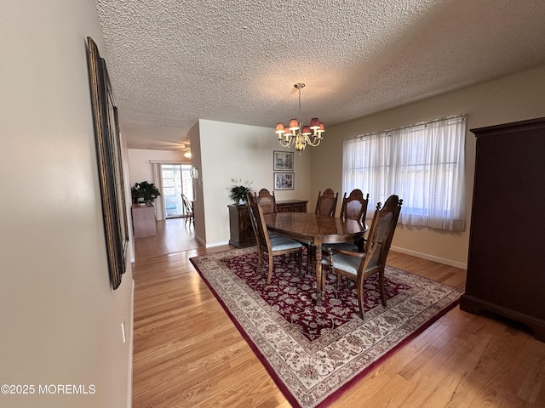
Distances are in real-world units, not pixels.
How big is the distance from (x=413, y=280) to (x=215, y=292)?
7.95 ft

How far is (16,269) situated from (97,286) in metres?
0.59

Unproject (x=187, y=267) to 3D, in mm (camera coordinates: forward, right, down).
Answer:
(3393, -1286, 963)

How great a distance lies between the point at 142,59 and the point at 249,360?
2.74 metres

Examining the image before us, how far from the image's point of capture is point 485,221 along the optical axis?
2039 millimetres

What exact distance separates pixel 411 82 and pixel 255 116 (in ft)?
7.76

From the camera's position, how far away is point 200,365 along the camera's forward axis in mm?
1596

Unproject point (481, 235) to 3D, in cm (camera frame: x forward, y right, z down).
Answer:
(207, 194, 30)

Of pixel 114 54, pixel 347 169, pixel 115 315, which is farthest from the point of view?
pixel 347 169

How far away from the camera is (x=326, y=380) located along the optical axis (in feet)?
4.73

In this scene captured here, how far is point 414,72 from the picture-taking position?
2.50 meters

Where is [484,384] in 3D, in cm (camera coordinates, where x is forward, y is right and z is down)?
(141, 133, 114)

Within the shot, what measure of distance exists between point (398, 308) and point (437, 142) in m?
2.47

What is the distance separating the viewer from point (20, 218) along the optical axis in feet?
1.10

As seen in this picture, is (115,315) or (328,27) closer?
(115,315)

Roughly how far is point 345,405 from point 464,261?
290 centimetres

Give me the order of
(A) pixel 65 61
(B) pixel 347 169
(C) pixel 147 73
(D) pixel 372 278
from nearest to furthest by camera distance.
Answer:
(A) pixel 65 61, (C) pixel 147 73, (D) pixel 372 278, (B) pixel 347 169

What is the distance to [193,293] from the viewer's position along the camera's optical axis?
258 cm

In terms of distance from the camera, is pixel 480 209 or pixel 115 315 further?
pixel 480 209

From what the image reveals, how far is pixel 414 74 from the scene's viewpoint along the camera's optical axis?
254 centimetres

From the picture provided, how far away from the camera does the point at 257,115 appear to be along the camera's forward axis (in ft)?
12.9

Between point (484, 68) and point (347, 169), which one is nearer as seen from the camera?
point (484, 68)

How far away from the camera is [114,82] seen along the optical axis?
2529mm
